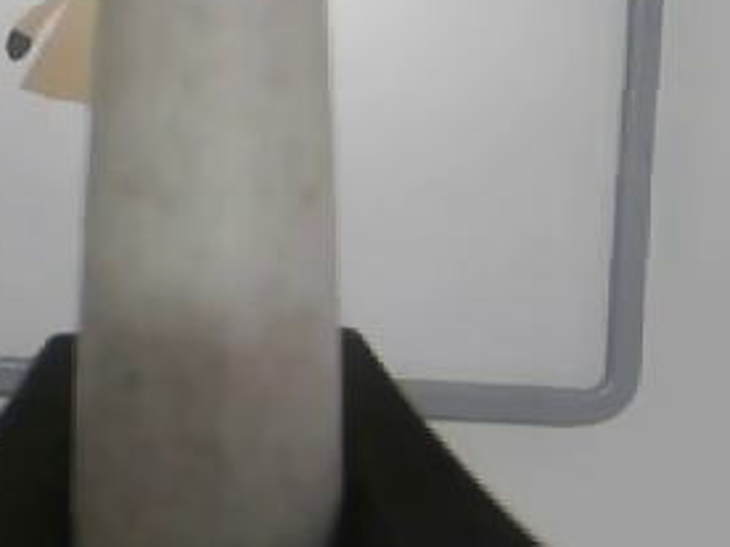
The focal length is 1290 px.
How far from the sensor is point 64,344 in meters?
0.114

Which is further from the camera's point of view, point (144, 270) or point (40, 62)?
point (40, 62)

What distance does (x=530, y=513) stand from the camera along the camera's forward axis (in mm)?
301

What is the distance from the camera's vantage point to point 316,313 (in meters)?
0.092

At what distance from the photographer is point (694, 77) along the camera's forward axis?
0.986 feet

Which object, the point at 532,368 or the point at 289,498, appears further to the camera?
the point at 532,368

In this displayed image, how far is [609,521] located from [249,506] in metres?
0.229

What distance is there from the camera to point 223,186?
0.087 metres

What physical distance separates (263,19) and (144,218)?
16 millimetres

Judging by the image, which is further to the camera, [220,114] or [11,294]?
[11,294]

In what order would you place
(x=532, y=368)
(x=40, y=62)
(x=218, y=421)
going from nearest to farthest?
(x=218, y=421) → (x=40, y=62) → (x=532, y=368)

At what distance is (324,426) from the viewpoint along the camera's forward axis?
9.2 centimetres

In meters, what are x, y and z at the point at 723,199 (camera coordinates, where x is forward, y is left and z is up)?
(0.304, -0.080, 0.017)

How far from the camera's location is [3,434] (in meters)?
0.096

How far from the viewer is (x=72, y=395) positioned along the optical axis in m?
0.097

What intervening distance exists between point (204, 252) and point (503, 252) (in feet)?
0.685

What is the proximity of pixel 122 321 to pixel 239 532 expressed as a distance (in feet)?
0.052

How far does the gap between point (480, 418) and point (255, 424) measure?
0.690 feet

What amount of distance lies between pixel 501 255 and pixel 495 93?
0.036 m

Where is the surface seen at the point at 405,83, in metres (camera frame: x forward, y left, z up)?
(0.284, -0.009, 0.042)

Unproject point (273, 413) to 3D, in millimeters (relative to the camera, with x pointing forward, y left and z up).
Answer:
(88, 6, -9)

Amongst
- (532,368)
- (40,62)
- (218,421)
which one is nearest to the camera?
(218,421)

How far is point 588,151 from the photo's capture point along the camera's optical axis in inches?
11.56
